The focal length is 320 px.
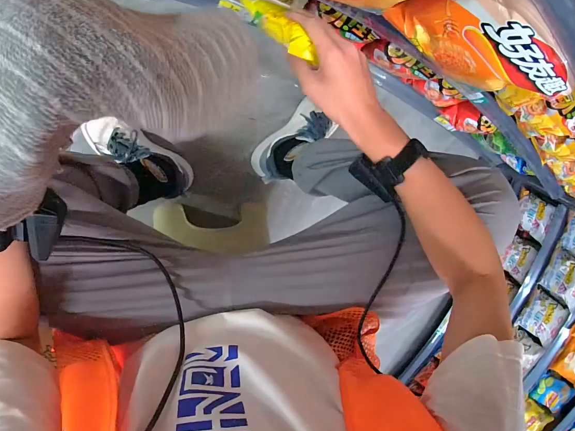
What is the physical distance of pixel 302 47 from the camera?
0.34 m

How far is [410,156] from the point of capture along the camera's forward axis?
357 mm

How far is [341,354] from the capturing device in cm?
44.6

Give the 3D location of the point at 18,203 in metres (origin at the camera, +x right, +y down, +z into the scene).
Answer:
(-0.147, -0.006, 0.131)

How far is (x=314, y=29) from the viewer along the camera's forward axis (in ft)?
1.07

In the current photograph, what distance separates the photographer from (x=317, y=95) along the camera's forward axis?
35.3 centimetres

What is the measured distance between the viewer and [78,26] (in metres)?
0.10

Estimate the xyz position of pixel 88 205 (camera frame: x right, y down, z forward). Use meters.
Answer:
(-0.255, -0.011, 0.356)

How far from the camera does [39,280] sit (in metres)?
0.28

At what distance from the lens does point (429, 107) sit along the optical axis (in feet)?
2.47

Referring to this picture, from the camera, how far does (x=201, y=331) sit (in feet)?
1.05

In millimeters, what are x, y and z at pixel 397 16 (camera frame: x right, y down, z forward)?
(147, -229, 312)
